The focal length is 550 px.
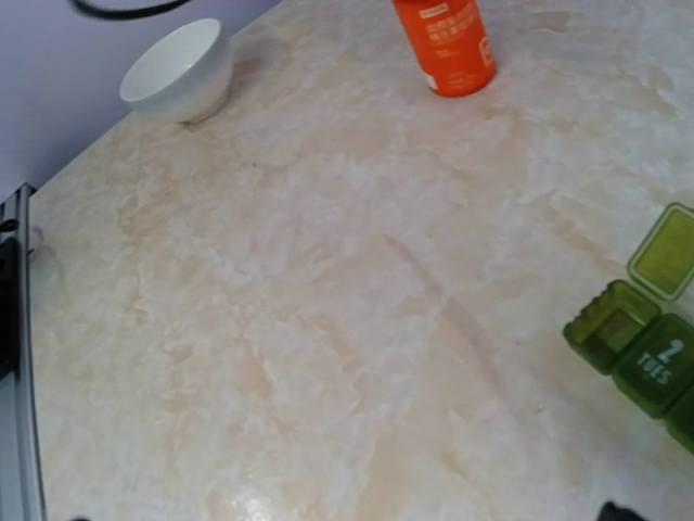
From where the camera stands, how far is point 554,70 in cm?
36.4

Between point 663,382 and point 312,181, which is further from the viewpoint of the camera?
point 312,181

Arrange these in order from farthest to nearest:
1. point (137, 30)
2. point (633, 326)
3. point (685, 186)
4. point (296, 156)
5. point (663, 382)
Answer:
point (137, 30) → point (296, 156) → point (685, 186) → point (633, 326) → point (663, 382)

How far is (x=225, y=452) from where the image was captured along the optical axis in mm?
302

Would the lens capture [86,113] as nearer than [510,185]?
No

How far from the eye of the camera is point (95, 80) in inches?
24.87

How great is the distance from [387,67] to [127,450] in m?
0.354

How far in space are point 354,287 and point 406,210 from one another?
6.1 cm

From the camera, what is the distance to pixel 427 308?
0.301 meters

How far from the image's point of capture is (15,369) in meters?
0.436

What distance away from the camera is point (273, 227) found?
1.292 ft

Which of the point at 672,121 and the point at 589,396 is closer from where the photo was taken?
the point at 589,396

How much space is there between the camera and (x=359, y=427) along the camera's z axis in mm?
277

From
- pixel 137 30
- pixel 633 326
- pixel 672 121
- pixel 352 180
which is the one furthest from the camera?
pixel 137 30

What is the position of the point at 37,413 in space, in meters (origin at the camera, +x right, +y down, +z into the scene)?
(-0.239, 0.119, 0.393)

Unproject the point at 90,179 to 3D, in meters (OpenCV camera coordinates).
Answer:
(-0.276, -0.089, 0.573)

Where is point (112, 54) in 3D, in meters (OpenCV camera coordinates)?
(-0.280, -0.251, 0.622)

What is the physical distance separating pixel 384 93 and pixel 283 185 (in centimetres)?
10.9

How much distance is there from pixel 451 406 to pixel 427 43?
23.6cm

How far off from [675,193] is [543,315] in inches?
4.01

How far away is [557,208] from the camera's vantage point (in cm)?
30.0

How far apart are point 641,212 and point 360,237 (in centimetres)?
16.9

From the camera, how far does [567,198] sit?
0.302m
